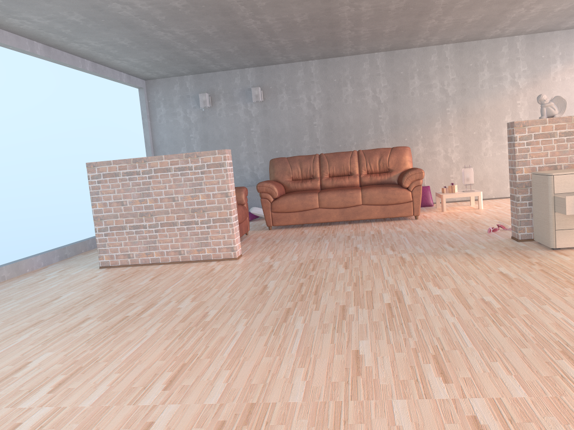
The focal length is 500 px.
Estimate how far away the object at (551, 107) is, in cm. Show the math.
Opposite edges: (537, 101), (566, 101)
Actual size: about 25.3 cm
Apparent size = 566 - 537 = 29 px
Distance = focal length * actual size / apparent size = 500 * 25.3 / 29 = 436.2 cm
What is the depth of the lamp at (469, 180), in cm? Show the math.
Opposite edges: (468, 166), (469, 190)
Actual size: about 33.9 cm
Apparent size = sqrt((469 - 468)^2 + (190 - 166)^2) = 24 px
Distance = focal length * actual size / apparent size = 500 * 33.9 / 24 = 706.2 cm
